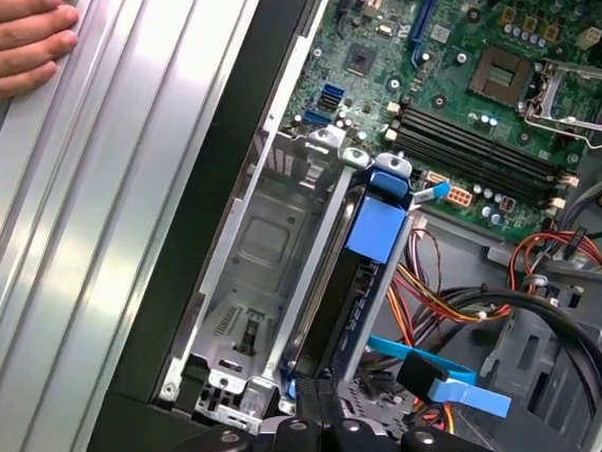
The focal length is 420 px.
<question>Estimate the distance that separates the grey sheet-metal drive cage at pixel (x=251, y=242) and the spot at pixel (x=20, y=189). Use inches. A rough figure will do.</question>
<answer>Roughly 8 inches in a straight line.</answer>
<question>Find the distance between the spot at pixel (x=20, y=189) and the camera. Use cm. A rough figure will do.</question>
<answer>34 centimetres from the camera.</answer>
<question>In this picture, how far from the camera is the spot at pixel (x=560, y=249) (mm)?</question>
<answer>I'd estimate 328 millimetres.</answer>
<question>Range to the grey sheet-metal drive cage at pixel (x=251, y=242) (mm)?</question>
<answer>348 millimetres.</answer>
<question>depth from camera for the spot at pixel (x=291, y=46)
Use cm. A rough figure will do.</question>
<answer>It's about 18 centimetres away.</answer>
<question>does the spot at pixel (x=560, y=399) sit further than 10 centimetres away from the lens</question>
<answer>Yes.</answer>
